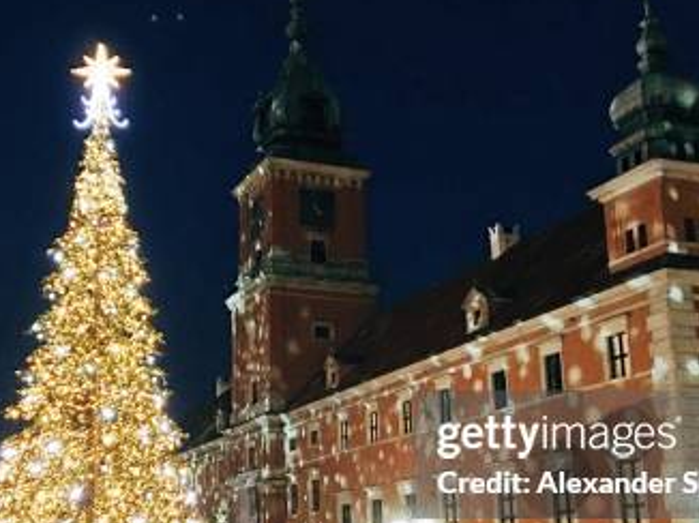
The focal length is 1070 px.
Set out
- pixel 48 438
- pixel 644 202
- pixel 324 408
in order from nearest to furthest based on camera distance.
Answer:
1. pixel 48 438
2. pixel 644 202
3. pixel 324 408

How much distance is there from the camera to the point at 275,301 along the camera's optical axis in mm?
50821

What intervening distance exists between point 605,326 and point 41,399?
49.3 ft

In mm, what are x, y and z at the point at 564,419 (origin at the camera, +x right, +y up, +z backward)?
(6039, -4437, -30326)

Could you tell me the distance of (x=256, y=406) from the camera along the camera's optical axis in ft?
168

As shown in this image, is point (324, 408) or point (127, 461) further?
point (324, 408)

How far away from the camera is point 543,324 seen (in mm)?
31644

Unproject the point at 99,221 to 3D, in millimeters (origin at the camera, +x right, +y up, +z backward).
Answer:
(-6110, 968, -25939)

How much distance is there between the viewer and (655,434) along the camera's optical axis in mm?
27220

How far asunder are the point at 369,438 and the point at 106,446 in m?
18.1

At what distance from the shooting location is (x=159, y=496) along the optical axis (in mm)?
25063

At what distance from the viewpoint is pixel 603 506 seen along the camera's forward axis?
2865 cm

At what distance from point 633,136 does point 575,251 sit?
610 centimetres

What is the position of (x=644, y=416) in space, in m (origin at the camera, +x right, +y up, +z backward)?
(7.50, -3.97, -27.61)

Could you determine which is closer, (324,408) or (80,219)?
(80,219)

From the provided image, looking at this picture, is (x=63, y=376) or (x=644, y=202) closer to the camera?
(x=63, y=376)

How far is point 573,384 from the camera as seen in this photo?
30254 mm

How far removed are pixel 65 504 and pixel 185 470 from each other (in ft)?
11.3

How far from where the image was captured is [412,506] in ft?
123

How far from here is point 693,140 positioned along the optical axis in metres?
29.7

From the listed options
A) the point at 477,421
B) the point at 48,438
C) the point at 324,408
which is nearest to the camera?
the point at 48,438

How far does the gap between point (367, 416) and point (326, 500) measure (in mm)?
4813

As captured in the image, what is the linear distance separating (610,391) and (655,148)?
6.60 meters
